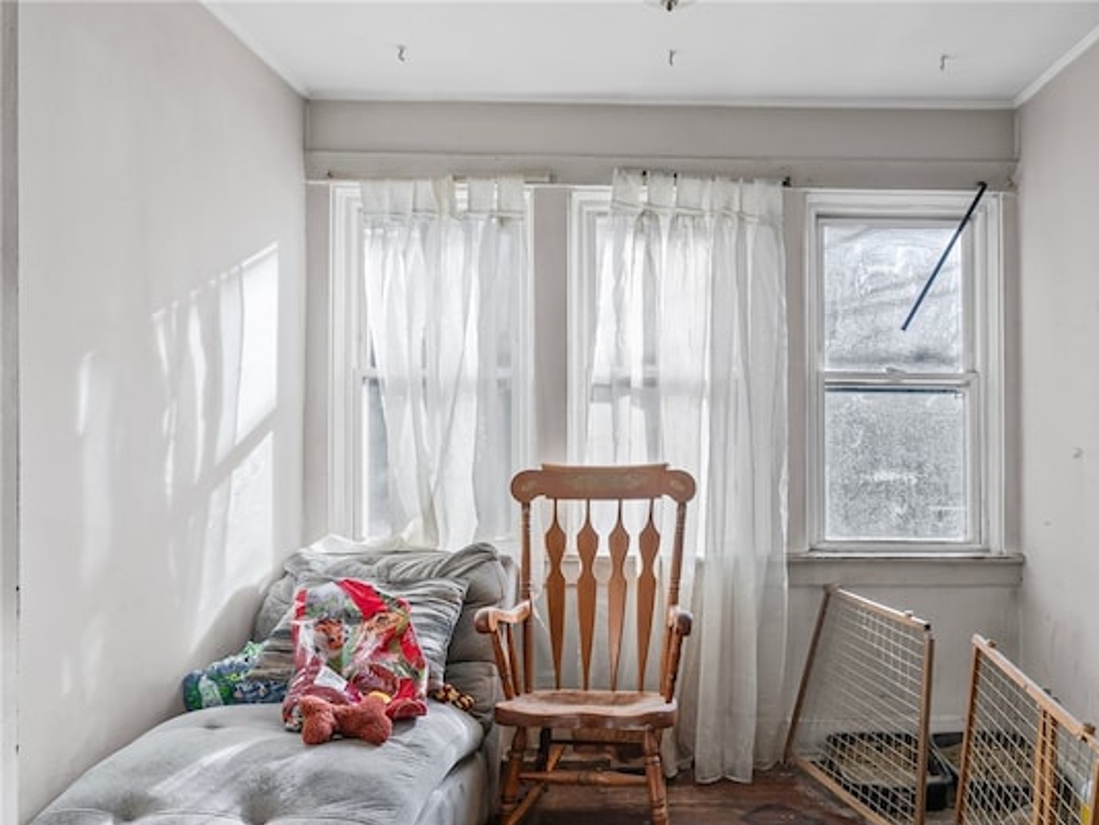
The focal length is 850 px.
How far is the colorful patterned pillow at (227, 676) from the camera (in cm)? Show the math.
Opposite edges: (181, 689), (285, 679)
True size ≈ 29.1 cm
Size in pixels = √((285 − 181)² + (689 − 679)²) = 104 px
Distance = focal length × true size / size in pixels = 850 × 29.1 / 104 = 237.8 cm
